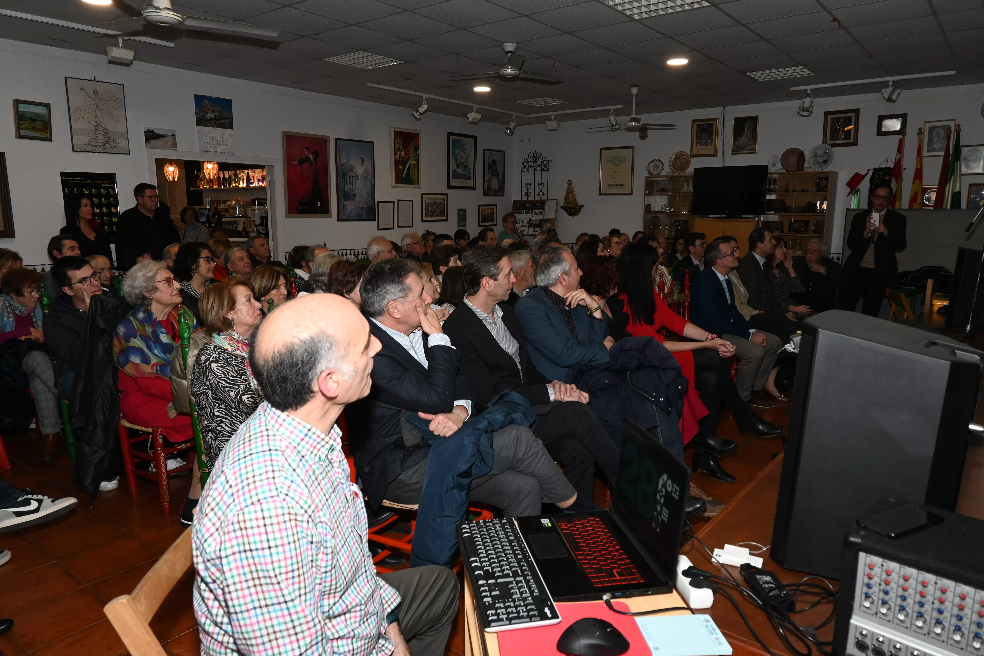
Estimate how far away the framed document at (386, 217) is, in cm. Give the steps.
Endpoints: (386, 200), (385, 229)
Actual size ≈ 41.0 cm
Size in the image = √((386 − 385)² + (229 − 200)²) = 29 px
Focal length ≈ 660 px
Distance = focal length × actual size ÷ size in the image = 660 × 41.0 ÷ 29 = 933.1 cm
